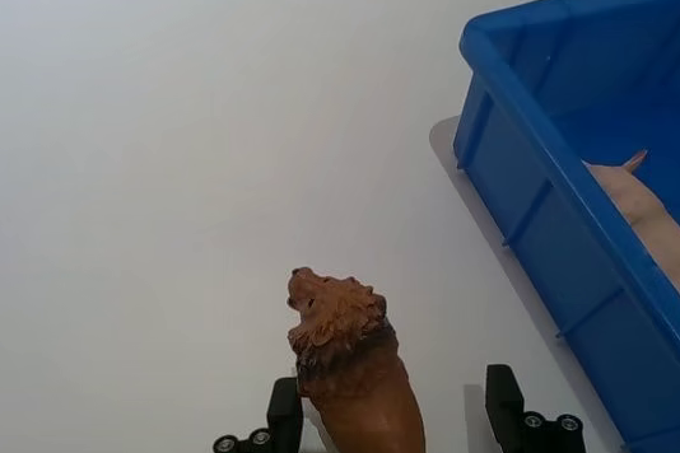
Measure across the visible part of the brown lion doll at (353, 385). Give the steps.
Real size ~ 3.1 cm
Opposite edges: (310, 399), (403, 369)
Apparent size = sqrt((403 - 310)**2 + (399 - 369)**2) = 98 px
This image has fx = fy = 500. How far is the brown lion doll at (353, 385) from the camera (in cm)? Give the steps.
Depth = focal length * real size / apparent size = 500 * 3.1 / 98 = 15.8 cm
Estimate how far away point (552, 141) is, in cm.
17.2
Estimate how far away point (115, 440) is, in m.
0.178
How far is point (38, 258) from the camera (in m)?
0.208
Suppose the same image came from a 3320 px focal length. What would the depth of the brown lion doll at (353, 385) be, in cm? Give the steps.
Depth = focal length * real size / apparent size = 3320 * 3.1 / 98 = 105.0 cm
